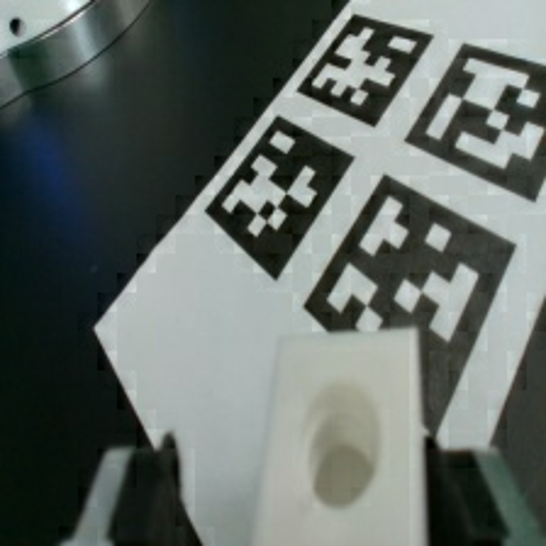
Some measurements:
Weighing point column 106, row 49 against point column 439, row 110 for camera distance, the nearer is point column 439, row 110.
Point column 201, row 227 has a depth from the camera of 6.6in.
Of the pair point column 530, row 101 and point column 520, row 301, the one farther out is point column 530, row 101.
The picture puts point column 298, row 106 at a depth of 7.5in.
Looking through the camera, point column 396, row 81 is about 7.0in away.
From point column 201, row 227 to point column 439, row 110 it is 4.1in.
